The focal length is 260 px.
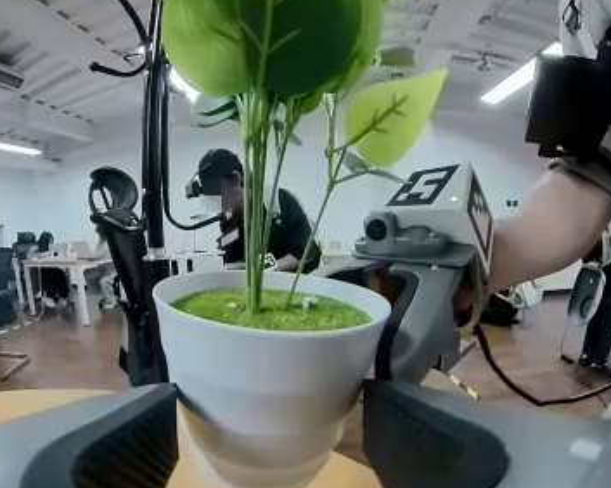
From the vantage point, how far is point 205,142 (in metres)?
3.629

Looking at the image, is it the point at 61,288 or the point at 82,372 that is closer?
the point at 82,372

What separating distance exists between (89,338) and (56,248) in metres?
1.559

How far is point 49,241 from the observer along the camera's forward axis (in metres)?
2.795

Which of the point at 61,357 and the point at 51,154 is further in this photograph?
the point at 51,154

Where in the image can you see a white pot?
(269, 372)

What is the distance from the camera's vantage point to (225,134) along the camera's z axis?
11.865 ft

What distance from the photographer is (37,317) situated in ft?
7.803

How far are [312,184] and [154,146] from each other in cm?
331.9

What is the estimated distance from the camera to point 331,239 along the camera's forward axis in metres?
3.739

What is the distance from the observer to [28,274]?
7.899ft

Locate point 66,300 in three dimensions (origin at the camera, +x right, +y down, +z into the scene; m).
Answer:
(-3.664, 0.852, 3.016)

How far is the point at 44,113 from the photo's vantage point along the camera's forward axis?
2598 millimetres

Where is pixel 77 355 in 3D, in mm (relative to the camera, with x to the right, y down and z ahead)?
(-2129, 1055, 1793)

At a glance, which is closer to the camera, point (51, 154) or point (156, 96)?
point (156, 96)

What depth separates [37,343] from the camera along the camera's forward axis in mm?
1813

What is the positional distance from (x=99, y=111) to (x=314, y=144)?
3.547 meters

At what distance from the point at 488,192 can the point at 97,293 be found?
608.4cm
